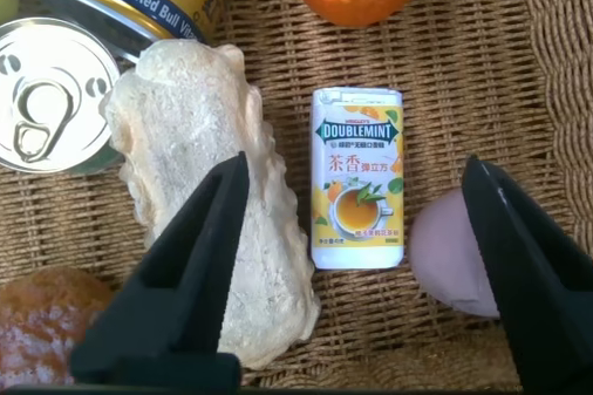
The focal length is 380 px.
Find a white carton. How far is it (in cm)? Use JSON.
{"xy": [358, 175], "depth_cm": 16.4}
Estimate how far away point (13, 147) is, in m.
0.158
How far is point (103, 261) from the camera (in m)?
0.194
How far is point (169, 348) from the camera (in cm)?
6.4
